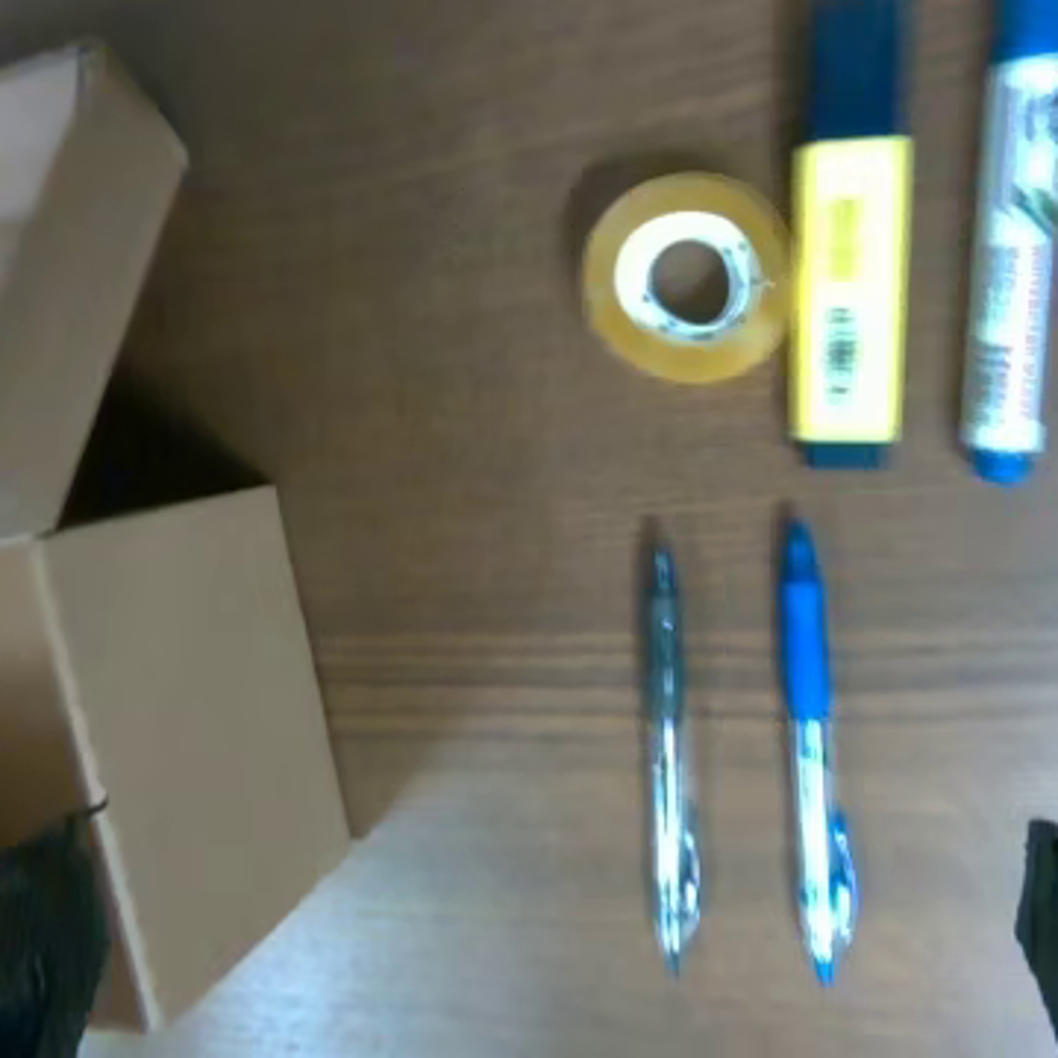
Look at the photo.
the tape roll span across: 5.4 centimetres
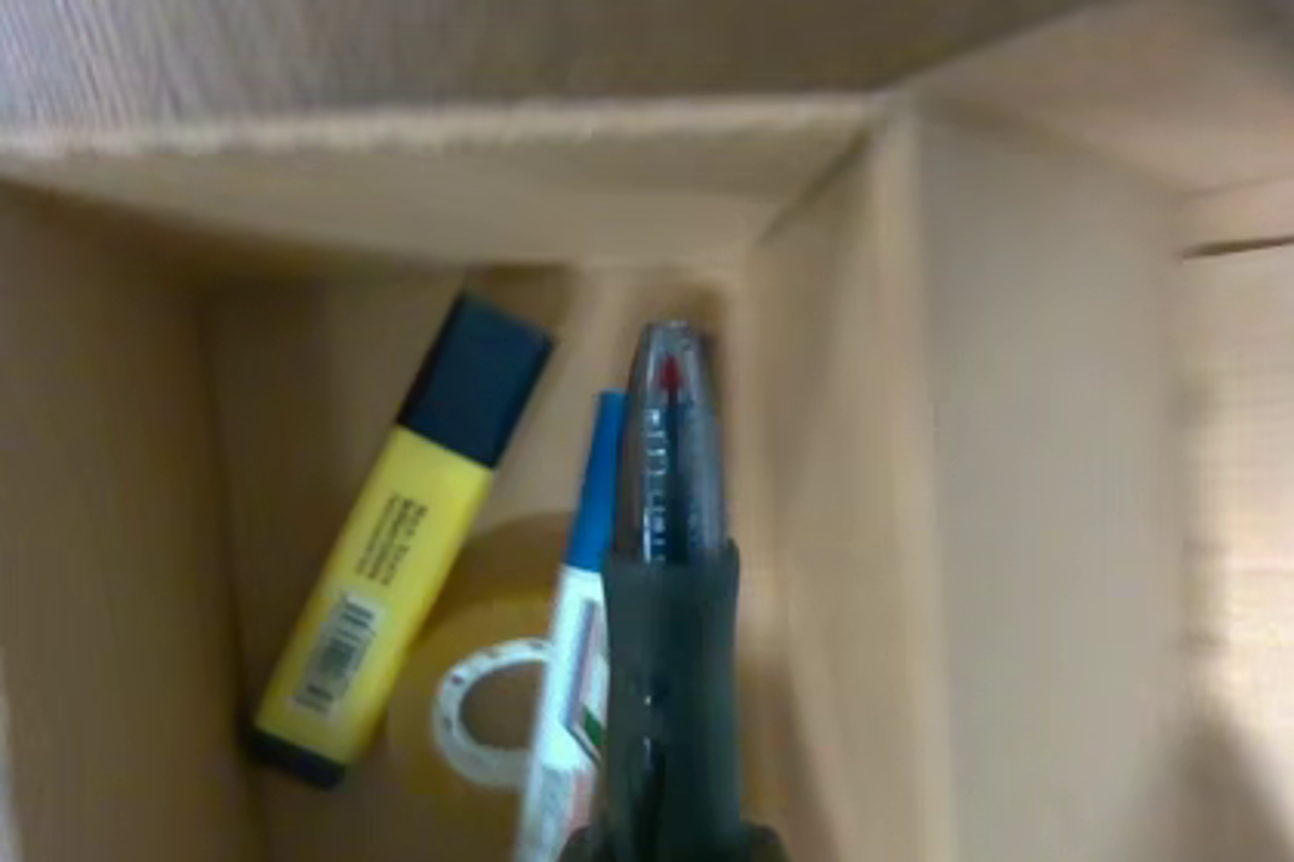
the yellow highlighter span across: 2.4 centimetres
